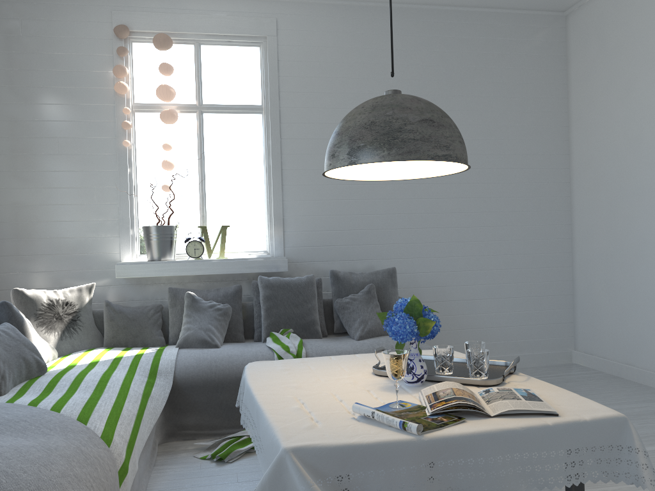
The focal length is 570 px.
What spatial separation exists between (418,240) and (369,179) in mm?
3155

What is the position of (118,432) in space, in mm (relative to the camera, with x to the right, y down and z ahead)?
(-994, 839, 2692)

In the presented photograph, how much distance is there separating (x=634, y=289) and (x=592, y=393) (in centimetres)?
106

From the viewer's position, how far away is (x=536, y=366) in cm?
588

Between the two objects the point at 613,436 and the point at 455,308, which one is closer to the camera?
the point at 613,436

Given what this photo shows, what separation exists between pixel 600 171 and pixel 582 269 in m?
1.02

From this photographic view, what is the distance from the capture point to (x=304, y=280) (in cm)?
489

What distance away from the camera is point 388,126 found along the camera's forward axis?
2062 mm

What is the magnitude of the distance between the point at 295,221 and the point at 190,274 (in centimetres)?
113

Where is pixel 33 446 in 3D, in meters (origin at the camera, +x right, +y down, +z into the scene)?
(-1.16, 0.76, 2.24)

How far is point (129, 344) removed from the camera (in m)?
4.62

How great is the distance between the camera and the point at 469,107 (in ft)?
18.9

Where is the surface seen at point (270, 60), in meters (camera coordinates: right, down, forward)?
(-0.54, -1.85, 5.36)

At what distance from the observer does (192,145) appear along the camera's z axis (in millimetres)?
5314

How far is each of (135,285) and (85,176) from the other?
107 cm

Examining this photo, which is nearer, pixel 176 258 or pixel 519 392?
pixel 519 392

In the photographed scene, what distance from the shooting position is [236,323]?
480 centimetres

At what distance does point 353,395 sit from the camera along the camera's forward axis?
2205 millimetres

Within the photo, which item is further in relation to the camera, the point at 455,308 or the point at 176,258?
the point at 455,308

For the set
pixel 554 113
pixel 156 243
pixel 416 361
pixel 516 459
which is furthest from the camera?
pixel 554 113

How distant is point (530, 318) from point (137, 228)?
13.2 ft

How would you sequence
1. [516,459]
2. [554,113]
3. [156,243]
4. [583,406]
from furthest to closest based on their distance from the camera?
[554,113] → [156,243] → [583,406] → [516,459]

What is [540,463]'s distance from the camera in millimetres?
1740
